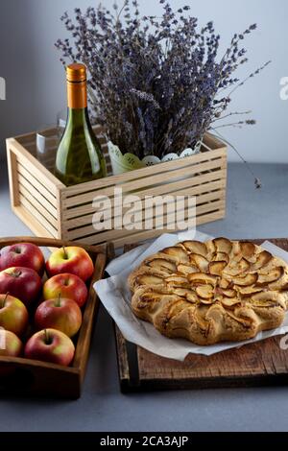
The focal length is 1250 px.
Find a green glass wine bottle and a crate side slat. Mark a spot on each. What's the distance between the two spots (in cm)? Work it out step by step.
Green glass wine bottle: pixel (79, 135), depth ≈ 192.9 cm
Crate side slat: pixel (159, 190), depth ≈ 196.3 cm
Difference in the image plane ≈ 15.0 cm
Depth difference = 196.3 - 192.9 = 3.4 cm
Total distance = sqrt(difference in the image plane^2 + depth difference^2) = sqrt(15.0^2 + 3.4^2) = 15.4 cm
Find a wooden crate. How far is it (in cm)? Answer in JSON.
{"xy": [78, 199], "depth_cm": 189.5}
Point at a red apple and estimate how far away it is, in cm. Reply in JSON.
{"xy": [50, 347], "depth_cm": 166.2}
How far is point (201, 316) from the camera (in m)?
1.724
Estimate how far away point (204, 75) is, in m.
1.901
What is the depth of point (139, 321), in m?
1.761
